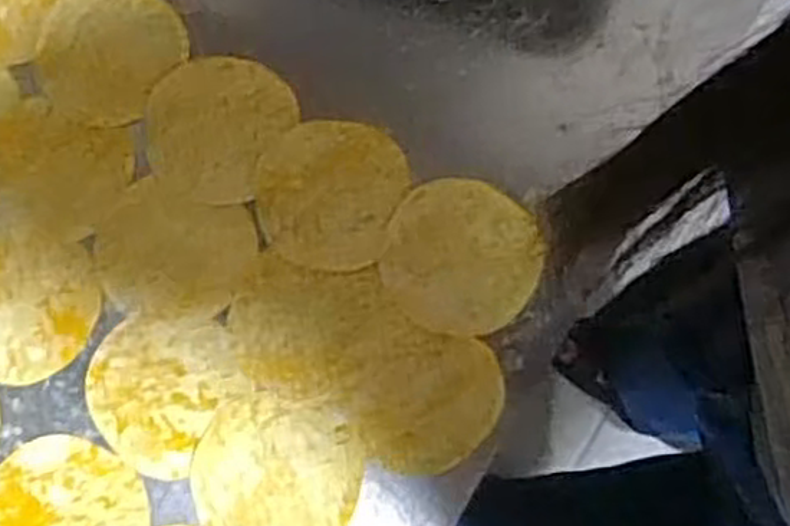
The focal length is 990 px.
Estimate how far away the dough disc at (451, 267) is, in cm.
52.9
